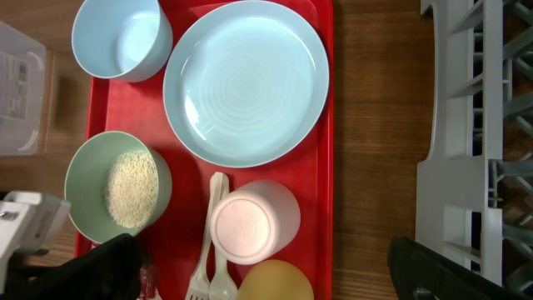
The left/right displacement of the plate at <246, 74> relative to the tool tip is 21 millimeters left.
The z-distance from the camera to the plate at <246, 74> is 310 millimeters.
In the tool frame, the plate at <246, 74>'s up/down displacement from the approach line is 20 millimeters up.
